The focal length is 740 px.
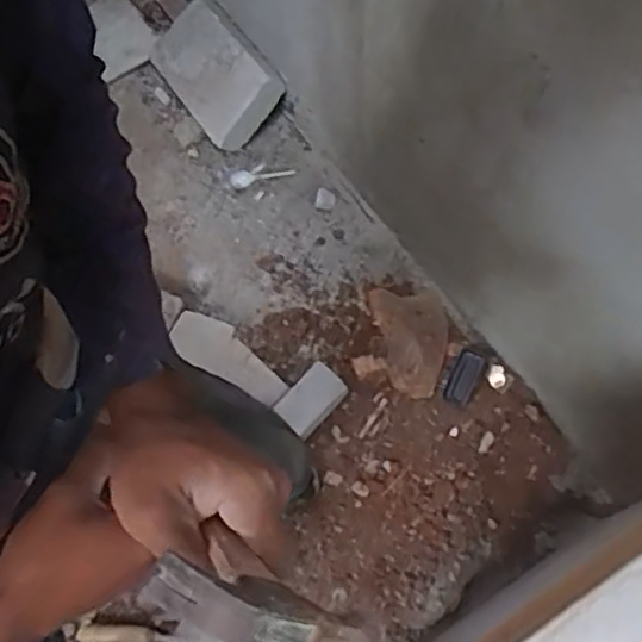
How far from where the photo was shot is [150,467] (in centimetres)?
37.8

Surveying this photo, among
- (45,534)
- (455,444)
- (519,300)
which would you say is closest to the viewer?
(45,534)

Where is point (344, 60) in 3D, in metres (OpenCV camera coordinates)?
(0.041, -0.449, 1.268)

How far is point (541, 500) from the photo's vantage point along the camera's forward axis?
1310 millimetres

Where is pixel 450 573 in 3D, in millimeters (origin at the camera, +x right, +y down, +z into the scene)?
(224, 435, 1294)

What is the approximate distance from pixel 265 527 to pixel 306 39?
117.3cm

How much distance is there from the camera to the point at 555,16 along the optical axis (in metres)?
0.772

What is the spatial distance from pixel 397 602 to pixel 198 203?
916 millimetres

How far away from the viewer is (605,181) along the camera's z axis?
32.91 inches

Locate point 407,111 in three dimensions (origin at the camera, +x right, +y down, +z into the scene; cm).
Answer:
(13.9, -33.4, 117.5)

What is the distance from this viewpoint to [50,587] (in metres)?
0.425

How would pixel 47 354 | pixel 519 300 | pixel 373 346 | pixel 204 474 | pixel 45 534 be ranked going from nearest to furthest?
pixel 204 474 → pixel 45 534 → pixel 47 354 → pixel 519 300 → pixel 373 346

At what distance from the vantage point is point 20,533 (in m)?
0.429

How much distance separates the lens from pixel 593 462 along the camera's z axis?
124.7 cm

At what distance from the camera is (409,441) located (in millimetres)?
1335

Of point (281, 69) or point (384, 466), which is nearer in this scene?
point (384, 466)

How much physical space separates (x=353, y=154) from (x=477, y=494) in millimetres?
690

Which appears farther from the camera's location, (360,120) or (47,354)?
(360,120)

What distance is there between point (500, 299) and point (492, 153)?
0.307m

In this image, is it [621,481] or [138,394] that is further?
[621,481]

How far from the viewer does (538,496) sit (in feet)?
4.280

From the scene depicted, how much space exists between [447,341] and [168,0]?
1.085 meters

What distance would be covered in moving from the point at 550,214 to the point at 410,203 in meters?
0.430
